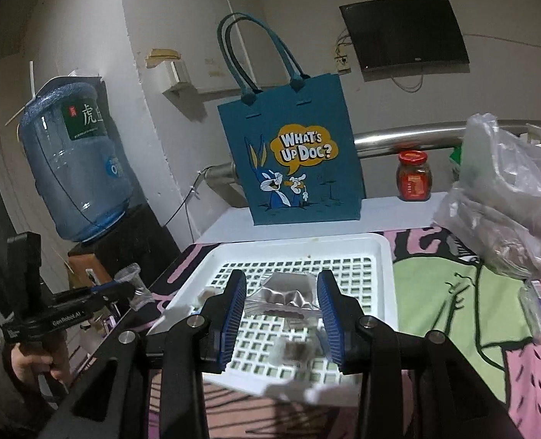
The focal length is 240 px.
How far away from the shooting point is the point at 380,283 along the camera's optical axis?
269 mm

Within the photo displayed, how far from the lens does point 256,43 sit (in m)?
1.016

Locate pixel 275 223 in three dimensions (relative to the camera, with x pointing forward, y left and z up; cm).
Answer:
(55.2, -1.2, -1.0)

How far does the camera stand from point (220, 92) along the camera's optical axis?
2.465ft

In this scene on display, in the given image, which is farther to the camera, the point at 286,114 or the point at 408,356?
the point at 286,114

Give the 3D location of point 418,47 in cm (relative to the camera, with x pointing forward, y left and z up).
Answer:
(91.4, -87.1, 103.3)

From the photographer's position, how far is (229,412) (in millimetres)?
190

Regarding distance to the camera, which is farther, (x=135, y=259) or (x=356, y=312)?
(x=135, y=259)

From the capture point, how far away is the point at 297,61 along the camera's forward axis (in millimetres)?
1317

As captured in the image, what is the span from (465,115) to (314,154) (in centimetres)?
143.1

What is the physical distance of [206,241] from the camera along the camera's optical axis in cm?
57.2

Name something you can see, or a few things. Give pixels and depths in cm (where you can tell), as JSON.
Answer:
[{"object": "clear plastic bag", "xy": [509, 204]}, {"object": "tray", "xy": [388, 265], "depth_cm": 27.1}, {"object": "wider clear wrapped packet", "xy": [284, 296]}, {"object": "water jug", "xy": [74, 161]}, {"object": "red-lidded jar", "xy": [413, 181], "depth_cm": 41.5}]

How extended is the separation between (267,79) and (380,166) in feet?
3.032

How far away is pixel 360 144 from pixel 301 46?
1242 millimetres

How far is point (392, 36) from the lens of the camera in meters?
0.950

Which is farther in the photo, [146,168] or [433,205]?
[146,168]

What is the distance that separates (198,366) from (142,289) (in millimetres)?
224

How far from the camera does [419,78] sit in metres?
1.063
